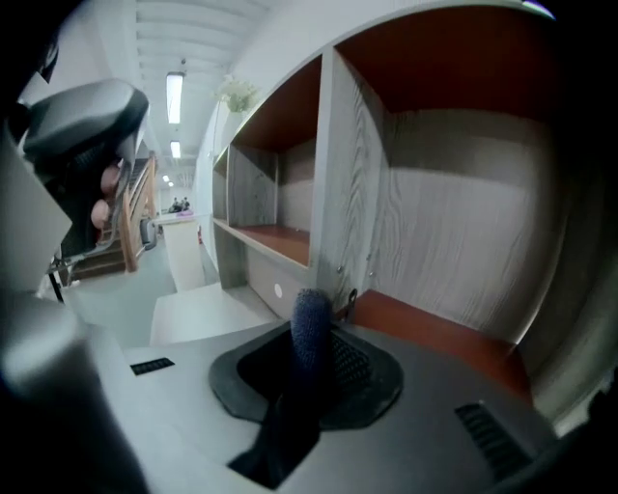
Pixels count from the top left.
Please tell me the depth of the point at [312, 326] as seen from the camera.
3.4 inches
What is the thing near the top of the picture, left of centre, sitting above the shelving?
A plant with pale flowers or leaves
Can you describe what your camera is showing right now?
I'm close to an empty shelving unit with grey wood-grain panels and reddish-brown shelf surfaces, with part of a grey and black device in the foreground. To the left, a long white room stretches back past a staircase with wooden parts, lit by ceiling lights.
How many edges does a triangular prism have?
Nine
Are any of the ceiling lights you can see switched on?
Yes, they're lit.
